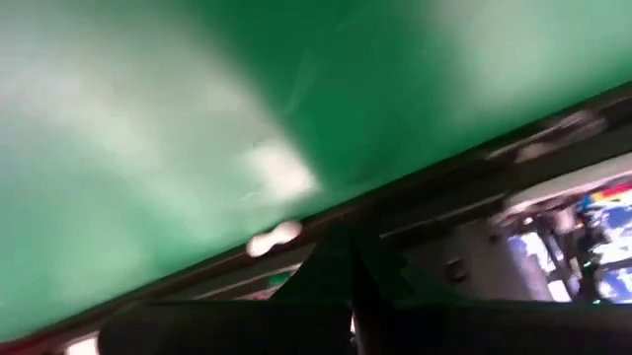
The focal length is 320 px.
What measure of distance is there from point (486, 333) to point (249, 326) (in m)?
0.026

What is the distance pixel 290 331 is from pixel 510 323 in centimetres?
2.4

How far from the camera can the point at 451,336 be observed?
39 mm

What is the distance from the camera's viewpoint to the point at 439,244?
0.101m

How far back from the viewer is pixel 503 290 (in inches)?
3.62

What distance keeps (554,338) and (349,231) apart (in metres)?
0.061

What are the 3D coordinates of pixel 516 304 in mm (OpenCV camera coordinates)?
(22, 14, 35)

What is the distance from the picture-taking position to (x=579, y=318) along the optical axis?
3.4cm

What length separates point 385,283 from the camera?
64 millimetres

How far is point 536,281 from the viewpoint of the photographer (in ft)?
0.333

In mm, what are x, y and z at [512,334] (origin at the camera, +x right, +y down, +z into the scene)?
(21, 17, 35)

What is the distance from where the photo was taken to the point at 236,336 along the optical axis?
3.5cm

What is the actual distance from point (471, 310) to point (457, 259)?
65 mm

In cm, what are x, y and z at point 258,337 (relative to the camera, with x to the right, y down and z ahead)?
(-0.7, 1.7, 3.5)

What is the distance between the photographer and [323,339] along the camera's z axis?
3.5 cm

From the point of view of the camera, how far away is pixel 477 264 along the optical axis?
0.092 meters
